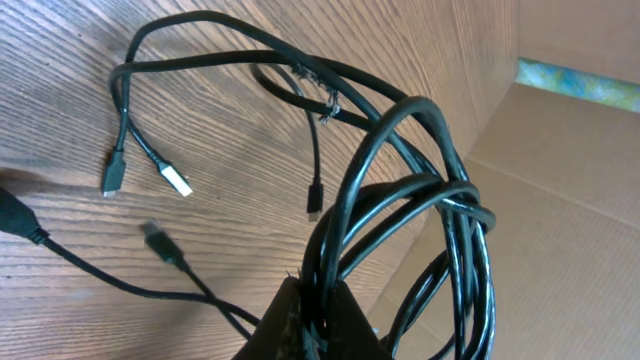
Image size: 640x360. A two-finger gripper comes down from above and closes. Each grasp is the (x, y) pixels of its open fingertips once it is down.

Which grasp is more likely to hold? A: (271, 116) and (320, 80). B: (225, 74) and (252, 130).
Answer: A

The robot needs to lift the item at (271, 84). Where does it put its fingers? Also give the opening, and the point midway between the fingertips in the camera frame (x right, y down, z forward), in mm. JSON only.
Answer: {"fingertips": [[284, 113], [303, 80]], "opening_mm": 30, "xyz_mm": [-21, -66, 255]}

